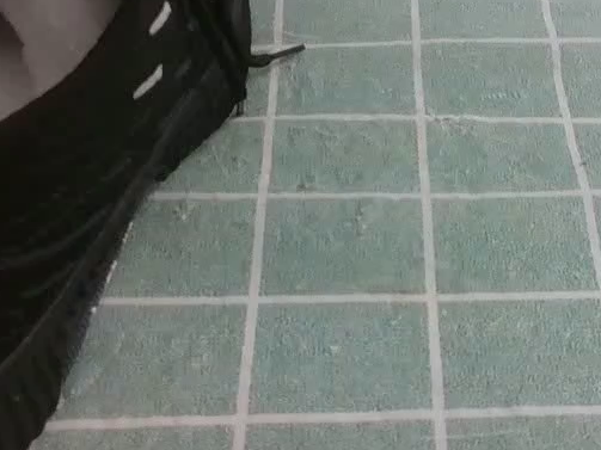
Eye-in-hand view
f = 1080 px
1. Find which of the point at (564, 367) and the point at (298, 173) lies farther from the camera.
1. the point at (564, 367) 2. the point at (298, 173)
2.
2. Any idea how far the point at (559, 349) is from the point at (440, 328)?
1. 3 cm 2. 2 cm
1.
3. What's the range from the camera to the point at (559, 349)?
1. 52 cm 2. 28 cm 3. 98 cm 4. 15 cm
2.
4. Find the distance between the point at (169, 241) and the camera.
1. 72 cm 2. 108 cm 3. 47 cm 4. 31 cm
4.
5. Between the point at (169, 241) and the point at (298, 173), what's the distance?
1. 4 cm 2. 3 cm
1.
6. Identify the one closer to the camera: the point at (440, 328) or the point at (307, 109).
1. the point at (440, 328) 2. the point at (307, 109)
1.
